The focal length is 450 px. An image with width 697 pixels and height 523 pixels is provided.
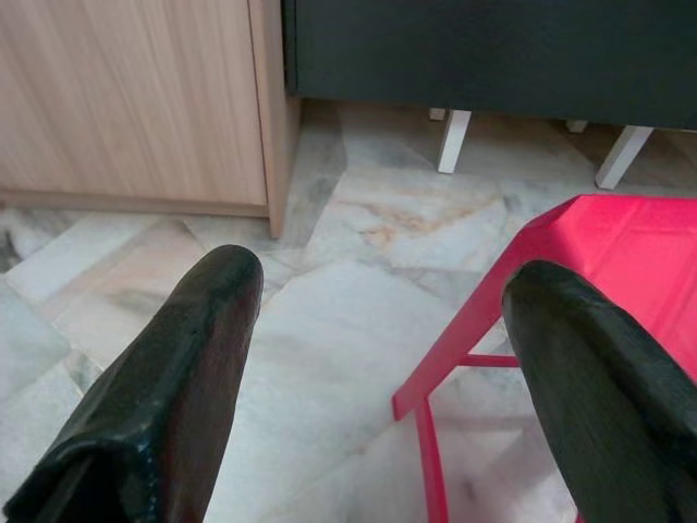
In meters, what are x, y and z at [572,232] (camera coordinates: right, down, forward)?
(0.158, -0.020, 0.310)

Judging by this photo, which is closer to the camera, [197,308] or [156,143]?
[197,308]

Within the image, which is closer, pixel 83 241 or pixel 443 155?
pixel 83 241

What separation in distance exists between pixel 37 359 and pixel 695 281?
0.83 metres

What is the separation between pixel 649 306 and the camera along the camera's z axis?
0.27 meters

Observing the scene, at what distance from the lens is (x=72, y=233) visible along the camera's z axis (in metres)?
0.85

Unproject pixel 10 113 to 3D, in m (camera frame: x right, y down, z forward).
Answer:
(-0.526, -0.228, 0.678)

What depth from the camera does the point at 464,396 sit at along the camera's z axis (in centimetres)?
69.3

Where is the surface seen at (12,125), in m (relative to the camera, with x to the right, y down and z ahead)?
(-0.536, -0.215, 0.695)

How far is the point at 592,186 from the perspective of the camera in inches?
42.27

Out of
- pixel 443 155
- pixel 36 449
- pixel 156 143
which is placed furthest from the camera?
pixel 443 155

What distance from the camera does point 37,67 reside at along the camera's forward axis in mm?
619

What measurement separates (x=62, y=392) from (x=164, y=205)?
0.36 metres

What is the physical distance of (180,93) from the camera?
64.6cm

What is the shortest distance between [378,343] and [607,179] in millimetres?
726

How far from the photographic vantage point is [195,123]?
684mm

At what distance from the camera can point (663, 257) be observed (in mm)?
299

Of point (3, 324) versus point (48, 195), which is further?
point (48, 195)

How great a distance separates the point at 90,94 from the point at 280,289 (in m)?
0.42

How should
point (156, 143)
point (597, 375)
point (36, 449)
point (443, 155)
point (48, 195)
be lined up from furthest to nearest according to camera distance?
point (443, 155) > point (48, 195) > point (156, 143) > point (36, 449) > point (597, 375)

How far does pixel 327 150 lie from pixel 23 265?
677mm

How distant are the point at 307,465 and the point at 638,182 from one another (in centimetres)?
104.8

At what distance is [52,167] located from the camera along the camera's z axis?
75.6 cm
